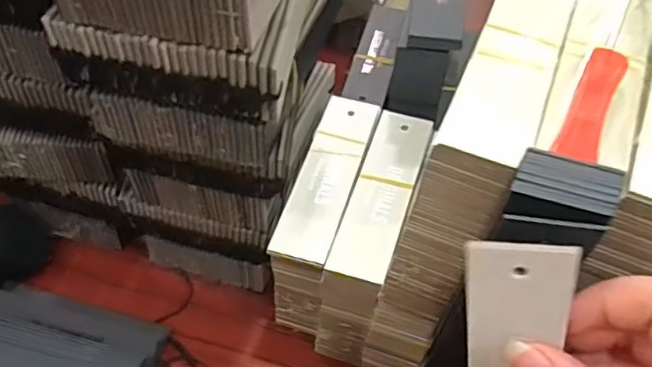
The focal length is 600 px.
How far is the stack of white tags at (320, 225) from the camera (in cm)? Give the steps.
Edges: (347, 98), (282, 324)
Real size ≈ 15.5 cm
Size in pixels = √((347 − 282)² + (324 − 98)²) = 235 px
Depth = focal length × real size ÷ size in pixels = 600 × 15.5 ÷ 235 = 39.6 cm
